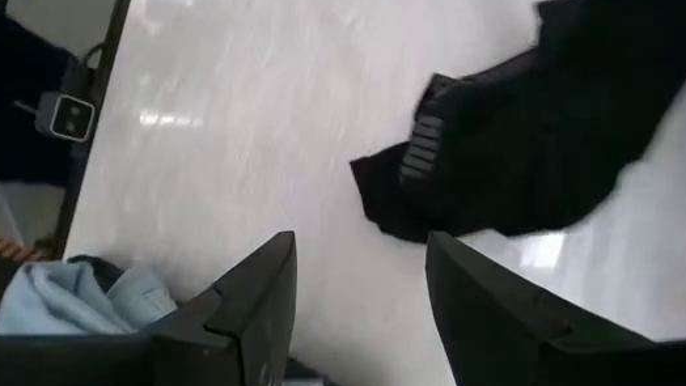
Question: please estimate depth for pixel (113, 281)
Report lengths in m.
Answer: About 0.406 m

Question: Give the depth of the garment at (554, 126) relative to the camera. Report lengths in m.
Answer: About 0.306 m

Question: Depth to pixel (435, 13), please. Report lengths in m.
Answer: About 0.386 m

